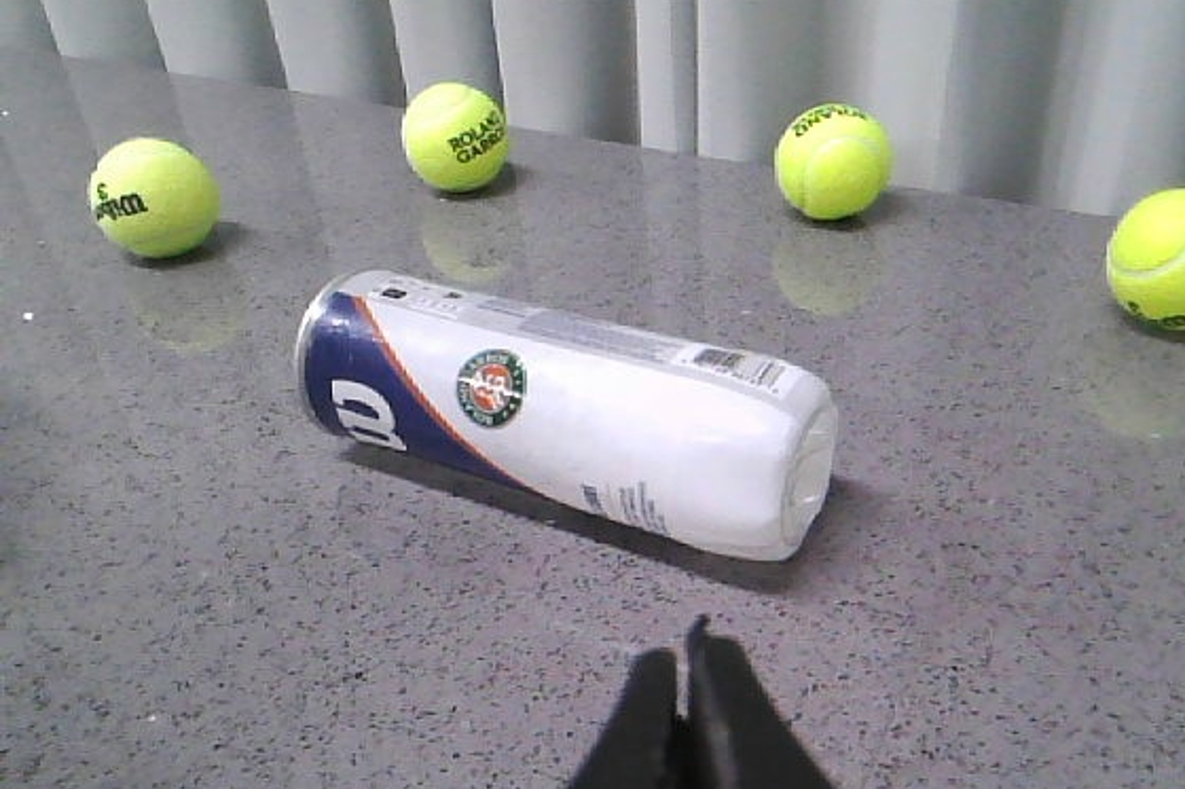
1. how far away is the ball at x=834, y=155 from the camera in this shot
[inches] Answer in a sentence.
It's about 23.6 inches away.
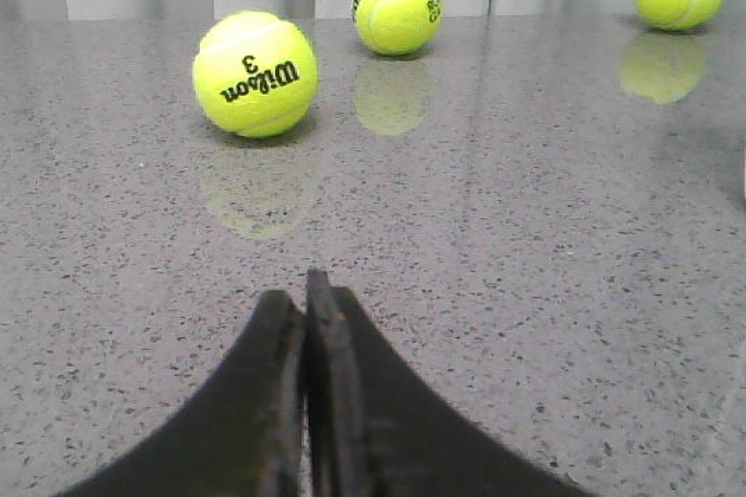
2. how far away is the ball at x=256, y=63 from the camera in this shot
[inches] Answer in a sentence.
It's about 14.1 inches away.
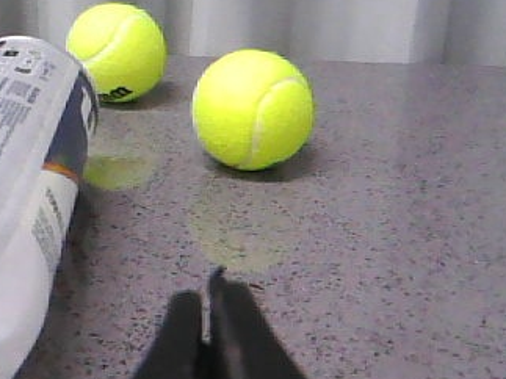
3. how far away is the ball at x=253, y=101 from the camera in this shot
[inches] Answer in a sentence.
It's about 15.5 inches away.
